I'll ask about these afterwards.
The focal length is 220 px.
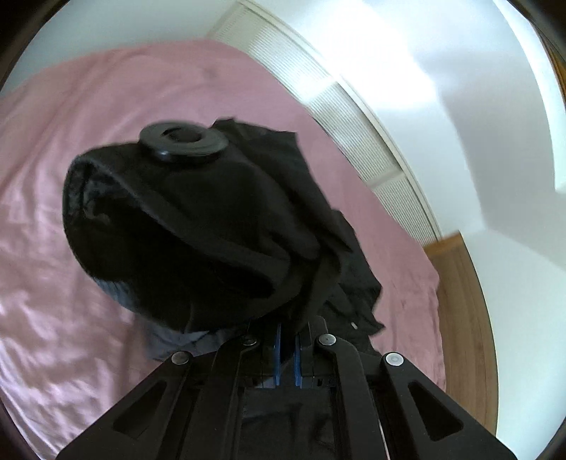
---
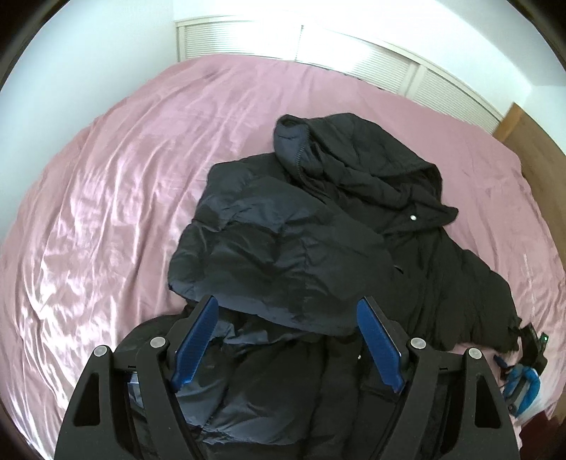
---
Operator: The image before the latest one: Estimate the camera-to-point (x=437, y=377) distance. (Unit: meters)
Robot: Close to 0.833 meters.
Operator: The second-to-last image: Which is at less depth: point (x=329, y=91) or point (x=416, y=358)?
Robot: Point (x=416, y=358) sits closer.
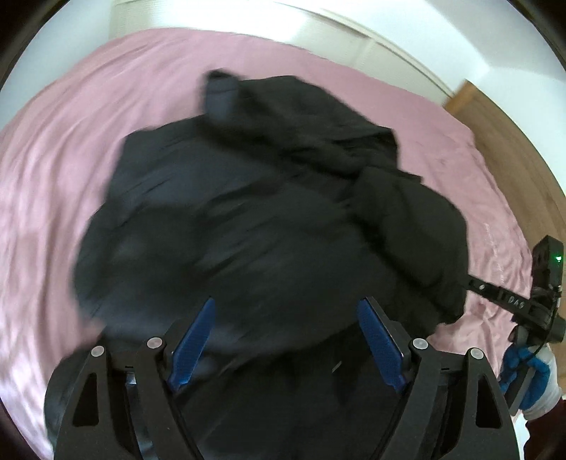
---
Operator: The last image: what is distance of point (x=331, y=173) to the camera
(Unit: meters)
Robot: Estimated at 0.362 meters.
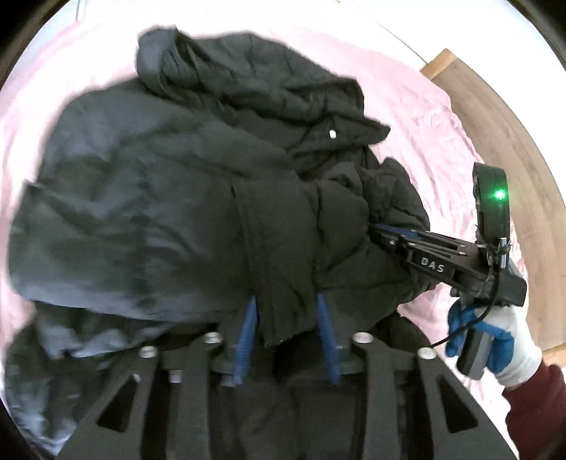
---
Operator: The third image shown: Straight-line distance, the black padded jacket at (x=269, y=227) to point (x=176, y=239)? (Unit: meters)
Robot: Somewhere around 0.083 meters.
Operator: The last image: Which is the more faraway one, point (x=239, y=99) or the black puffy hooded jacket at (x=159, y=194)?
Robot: Looks like point (x=239, y=99).
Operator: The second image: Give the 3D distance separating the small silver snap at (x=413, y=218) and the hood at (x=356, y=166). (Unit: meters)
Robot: Around 0.170 meters.
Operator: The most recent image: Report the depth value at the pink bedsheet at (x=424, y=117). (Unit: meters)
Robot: Looks like 0.627 meters.
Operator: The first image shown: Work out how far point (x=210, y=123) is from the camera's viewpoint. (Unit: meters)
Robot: It's 0.478 meters away.
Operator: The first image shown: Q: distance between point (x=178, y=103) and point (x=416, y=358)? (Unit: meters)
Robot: It comes to 1.306 meters.
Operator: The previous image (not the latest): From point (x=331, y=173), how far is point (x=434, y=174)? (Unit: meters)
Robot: Close to 0.477 meters.
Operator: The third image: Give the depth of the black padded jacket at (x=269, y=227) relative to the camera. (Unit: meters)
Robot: The camera is 0.195 meters from the black padded jacket at (x=269, y=227).
